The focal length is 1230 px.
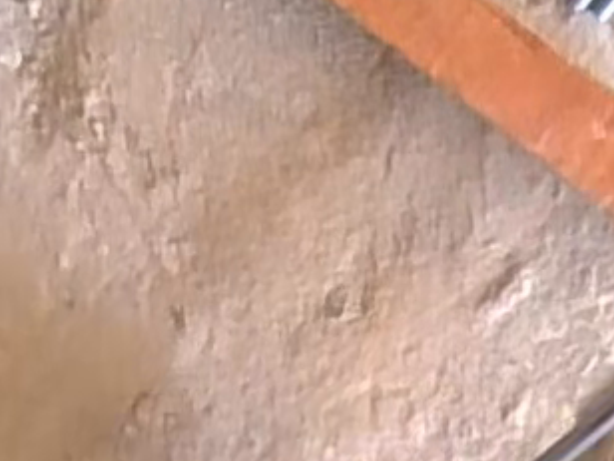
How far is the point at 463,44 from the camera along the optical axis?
1.389 ft

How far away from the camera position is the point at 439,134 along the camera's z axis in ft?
1.586

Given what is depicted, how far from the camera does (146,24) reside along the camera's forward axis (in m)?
0.507

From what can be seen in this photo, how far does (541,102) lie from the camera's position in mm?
421

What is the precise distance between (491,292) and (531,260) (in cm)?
2.0

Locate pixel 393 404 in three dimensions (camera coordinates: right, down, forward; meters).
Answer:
(0.035, 0.069, 0.500)

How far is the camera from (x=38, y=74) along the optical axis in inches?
20.50

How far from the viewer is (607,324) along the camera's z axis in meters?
0.481

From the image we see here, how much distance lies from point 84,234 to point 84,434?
0.083 m

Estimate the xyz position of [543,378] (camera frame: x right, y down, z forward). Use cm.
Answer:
(9.3, 5.8, 48.8)

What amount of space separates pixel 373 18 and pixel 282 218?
10.7 centimetres

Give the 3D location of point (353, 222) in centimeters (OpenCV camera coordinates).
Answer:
(1.9, -0.3, 49.7)

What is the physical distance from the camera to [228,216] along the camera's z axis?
0.508 m

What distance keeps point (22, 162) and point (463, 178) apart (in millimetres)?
181

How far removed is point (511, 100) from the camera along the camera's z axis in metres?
0.422

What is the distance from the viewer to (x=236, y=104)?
0.502 metres

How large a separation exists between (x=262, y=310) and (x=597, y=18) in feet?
0.582
